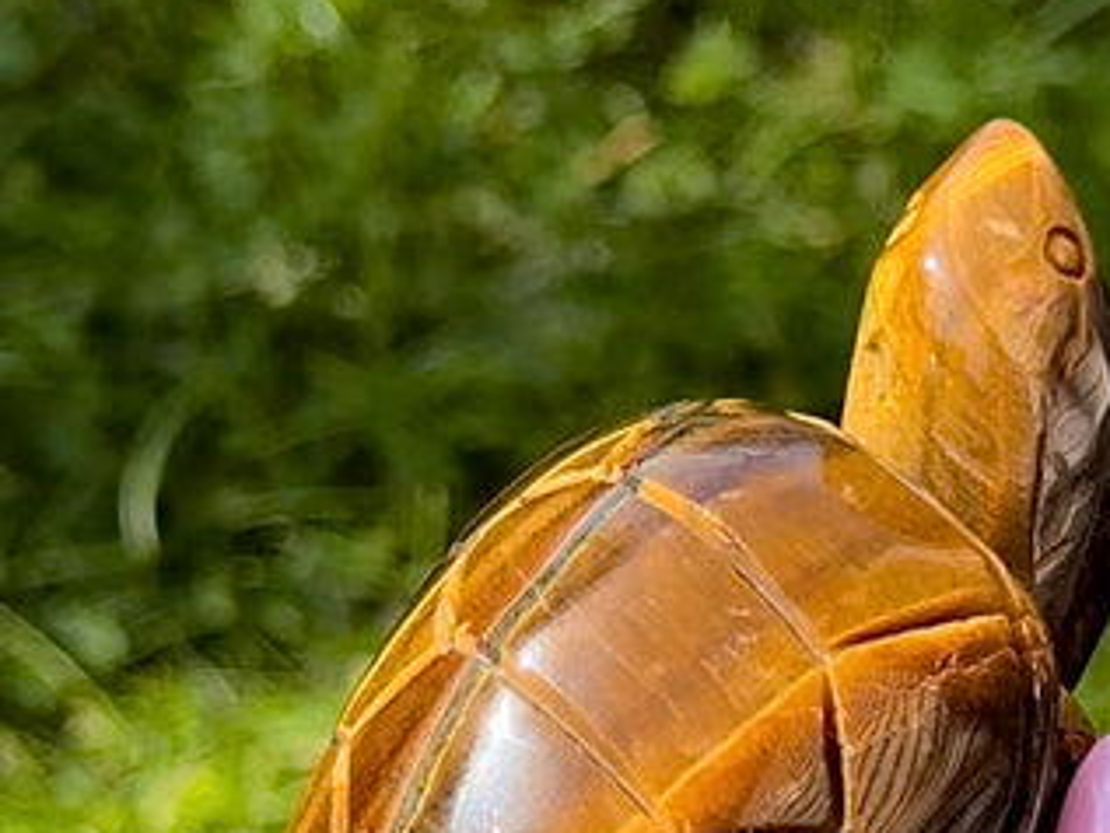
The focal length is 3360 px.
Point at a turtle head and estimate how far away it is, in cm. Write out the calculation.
Location: (1006, 379)
Opposite edges: (950, 162), (1076, 673)
Size in the image = √((1076 - 950)² + (673 - 162)²) = 526 px
Real size ≈ 4.4 cm
Distance from the camera = focal length × real size / size in the image = 3360 × 4.4 / 526 = 28.1 cm
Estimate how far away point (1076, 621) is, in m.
0.288
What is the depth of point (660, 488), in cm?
25.9
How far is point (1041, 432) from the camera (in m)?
0.279
